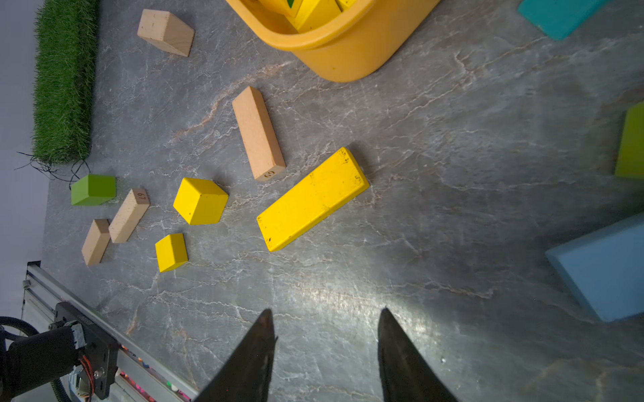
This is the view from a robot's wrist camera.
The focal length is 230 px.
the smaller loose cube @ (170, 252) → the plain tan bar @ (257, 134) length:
6 in
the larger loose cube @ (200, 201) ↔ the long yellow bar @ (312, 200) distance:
4 in
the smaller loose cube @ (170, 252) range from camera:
9 in
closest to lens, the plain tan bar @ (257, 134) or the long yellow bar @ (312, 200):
the long yellow bar
